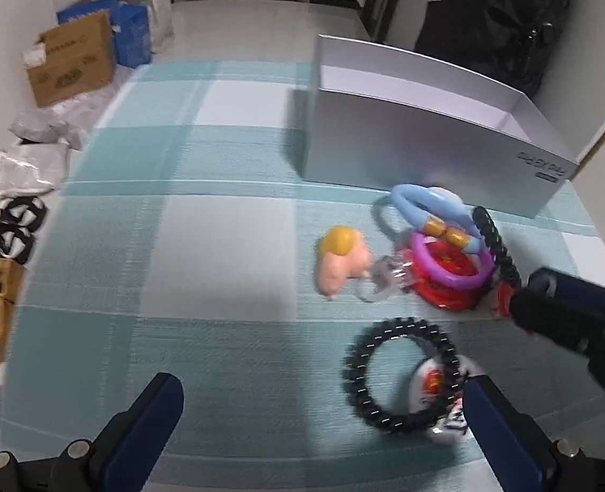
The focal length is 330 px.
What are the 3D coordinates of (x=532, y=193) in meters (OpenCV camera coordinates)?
(0.162, -0.043, 0.190)

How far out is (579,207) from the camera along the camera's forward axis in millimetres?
237

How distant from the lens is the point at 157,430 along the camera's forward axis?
0.261ft

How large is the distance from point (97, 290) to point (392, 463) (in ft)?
0.518

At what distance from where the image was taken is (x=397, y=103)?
15.1 cm

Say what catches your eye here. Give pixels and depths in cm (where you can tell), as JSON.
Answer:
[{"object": "blue ring", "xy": [428, 212]}, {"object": "open silver box", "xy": [428, 148], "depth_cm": 17.2}, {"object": "teal checked tablecloth", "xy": [194, 265], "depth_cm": 15.5}, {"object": "white badge", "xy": [447, 420], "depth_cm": 11.8}, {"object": "smaller black coil tie", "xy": [399, 374]}, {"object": "purple ring", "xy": [450, 265]}]

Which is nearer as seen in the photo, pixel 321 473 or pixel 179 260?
pixel 321 473

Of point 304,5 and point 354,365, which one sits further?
point 304,5

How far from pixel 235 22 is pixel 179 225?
1.855m

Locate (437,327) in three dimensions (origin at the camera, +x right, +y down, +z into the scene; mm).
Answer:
(61, 36, 136)

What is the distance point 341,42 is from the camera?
0.207 metres

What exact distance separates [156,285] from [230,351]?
0.161ft

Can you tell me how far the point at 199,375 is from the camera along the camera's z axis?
124mm

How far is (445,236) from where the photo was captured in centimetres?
14.9

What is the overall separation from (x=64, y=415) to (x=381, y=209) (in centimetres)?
20.1

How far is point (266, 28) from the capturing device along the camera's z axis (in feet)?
4.803

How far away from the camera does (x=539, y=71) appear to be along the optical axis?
1.232ft

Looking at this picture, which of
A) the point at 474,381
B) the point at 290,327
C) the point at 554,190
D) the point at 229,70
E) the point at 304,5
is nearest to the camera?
the point at 474,381
